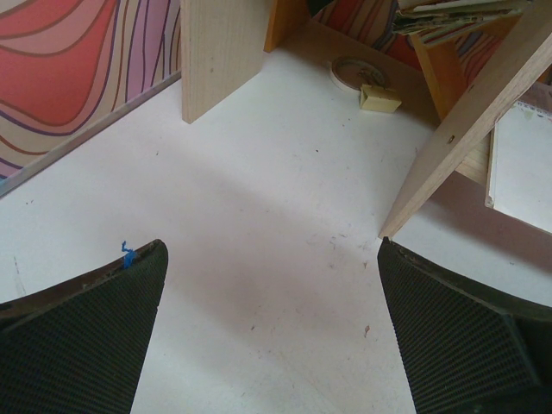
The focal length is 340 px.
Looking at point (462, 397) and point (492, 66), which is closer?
point (462, 397)

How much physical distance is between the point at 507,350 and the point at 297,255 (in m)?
0.250

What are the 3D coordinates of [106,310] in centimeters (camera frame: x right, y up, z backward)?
(-4.9, -3.0, -9.6)

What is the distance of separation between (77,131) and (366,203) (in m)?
0.353

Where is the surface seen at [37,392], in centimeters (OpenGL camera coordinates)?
(-5.0, -3.9, -7.1)

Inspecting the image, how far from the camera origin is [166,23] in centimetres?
44.7

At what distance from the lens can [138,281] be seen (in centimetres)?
11.8

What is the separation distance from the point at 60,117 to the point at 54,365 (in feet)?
1.260

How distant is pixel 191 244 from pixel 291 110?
0.751ft

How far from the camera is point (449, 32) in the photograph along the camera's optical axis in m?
0.365

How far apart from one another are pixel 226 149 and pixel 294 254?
0.143 metres

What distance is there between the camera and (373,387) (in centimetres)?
26.1

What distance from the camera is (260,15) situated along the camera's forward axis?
0.390 m

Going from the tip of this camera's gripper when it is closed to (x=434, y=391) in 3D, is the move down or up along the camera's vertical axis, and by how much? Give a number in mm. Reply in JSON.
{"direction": "down", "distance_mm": 36}

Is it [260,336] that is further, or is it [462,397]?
[260,336]

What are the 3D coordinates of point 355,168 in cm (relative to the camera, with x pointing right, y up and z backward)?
(9.3, 4.5, -39.8)

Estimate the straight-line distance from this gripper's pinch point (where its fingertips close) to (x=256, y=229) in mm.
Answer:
174

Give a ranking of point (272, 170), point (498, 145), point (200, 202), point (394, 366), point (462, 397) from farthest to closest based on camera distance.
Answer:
point (272, 170) → point (200, 202) → point (394, 366) → point (498, 145) → point (462, 397)

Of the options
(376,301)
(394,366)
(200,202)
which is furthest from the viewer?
(200,202)

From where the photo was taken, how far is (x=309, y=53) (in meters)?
0.529

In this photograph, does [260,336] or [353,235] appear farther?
[353,235]

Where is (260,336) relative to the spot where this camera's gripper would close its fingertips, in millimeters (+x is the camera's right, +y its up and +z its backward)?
(-10, -85, -117)

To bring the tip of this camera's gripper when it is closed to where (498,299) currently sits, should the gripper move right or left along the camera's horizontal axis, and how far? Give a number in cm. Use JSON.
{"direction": "right", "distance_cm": 5.6}

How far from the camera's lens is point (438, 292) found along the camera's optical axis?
0.309ft

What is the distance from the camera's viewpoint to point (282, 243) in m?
0.320

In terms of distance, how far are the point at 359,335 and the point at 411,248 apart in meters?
0.115

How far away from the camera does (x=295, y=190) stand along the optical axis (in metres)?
0.360
